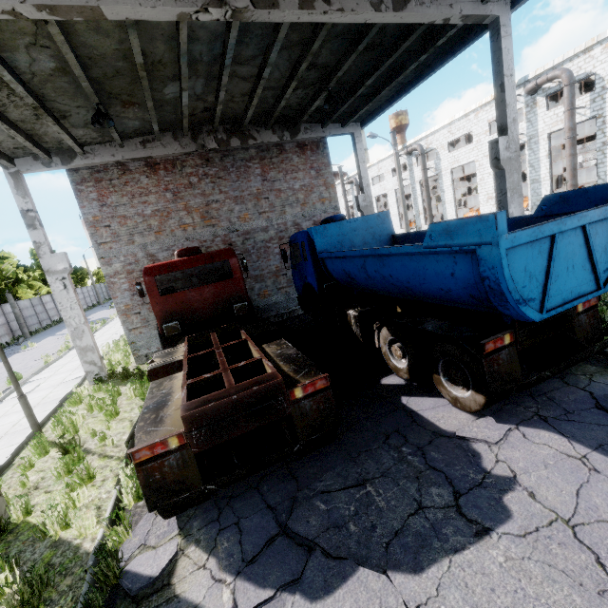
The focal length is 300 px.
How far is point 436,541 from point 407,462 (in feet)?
3.94

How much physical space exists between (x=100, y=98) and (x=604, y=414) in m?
12.8

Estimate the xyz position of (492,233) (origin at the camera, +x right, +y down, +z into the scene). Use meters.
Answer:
(2.36, -0.89, 3.80)

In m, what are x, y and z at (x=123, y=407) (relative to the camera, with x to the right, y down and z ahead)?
(-5.16, 2.95, 8.71)

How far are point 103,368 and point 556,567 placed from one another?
13168mm

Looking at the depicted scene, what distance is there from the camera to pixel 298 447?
416 centimetres

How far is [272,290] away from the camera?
46.5 ft

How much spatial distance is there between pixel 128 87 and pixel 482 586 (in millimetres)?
11759

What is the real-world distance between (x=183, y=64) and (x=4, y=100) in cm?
427

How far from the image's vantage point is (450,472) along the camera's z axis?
4152 mm

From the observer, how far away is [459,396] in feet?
17.3

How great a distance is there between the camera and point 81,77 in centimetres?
675

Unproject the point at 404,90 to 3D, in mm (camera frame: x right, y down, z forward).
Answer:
(3678, -7827, 11156)

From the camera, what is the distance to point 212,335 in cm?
760

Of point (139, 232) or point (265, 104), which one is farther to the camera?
point (139, 232)

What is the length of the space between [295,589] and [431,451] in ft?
8.42

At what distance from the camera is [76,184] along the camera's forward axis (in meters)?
11.1

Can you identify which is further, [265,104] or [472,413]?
[265,104]

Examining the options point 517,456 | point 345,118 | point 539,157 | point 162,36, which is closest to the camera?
point 517,456

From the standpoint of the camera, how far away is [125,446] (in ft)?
21.5

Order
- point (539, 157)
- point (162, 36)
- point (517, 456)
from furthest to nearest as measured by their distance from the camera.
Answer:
point (539, 157) > point (162, 36) > point (517, 456)

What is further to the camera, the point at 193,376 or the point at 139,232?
the point at 139,232

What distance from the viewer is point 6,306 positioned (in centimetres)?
2992
